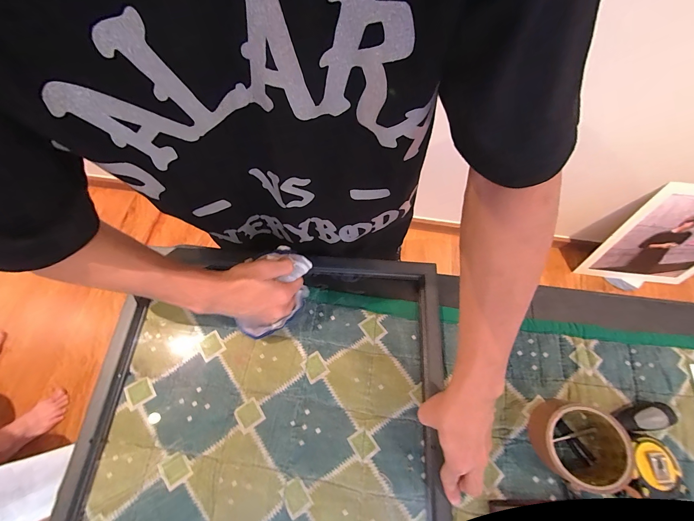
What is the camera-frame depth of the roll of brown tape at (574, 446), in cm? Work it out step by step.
Opposite edges: (531, 445), (632, 446)
Actual span across the view ≈ 12.1 cm
Span in pixels = sqrt((632 - 531)^2 + (446 - 445)^2) = 101 px
Focal length ≈ 300 px
Depth = focal length * actual span / span in pixels = 300 * 12.1 / 101 = 35.9 cm
